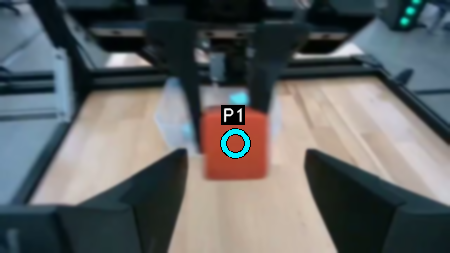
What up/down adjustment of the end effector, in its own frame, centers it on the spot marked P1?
Approximately 1.2cm up.
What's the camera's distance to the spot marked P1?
Approximately 10.1cm.
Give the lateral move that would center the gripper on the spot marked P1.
Around 0.5cm left.
